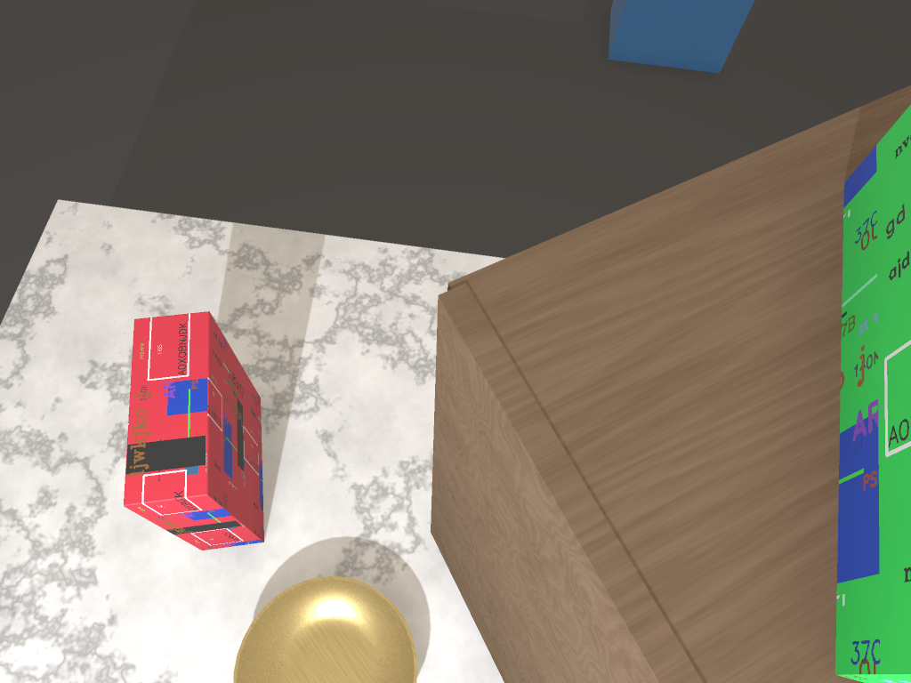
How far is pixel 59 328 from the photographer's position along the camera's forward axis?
2.674ft

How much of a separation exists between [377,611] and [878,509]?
1.784 feet

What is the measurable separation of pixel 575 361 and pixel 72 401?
69.3 centimetres

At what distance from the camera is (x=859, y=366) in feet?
0.842

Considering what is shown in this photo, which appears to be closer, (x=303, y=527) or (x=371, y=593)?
(x=371, y=593)

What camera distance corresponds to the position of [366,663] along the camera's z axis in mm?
673

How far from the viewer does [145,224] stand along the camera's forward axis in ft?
2.888

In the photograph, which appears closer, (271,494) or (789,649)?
(789,649)

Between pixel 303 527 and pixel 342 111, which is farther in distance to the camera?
pixel 342 111

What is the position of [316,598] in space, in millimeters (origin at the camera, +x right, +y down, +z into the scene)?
(-135, 249, 685)

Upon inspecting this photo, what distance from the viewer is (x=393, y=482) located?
2.471 feet

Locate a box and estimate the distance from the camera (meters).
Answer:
[193,434], 0.554 meters

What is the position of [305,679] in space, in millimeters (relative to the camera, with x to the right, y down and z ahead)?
(-141, 319, 665)

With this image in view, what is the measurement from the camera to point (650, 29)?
1920 mm

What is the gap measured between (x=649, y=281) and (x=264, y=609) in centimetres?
53.4

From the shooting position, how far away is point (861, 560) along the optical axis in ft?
0.739

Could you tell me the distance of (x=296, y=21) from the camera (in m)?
2.050

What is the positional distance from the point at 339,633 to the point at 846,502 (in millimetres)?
554
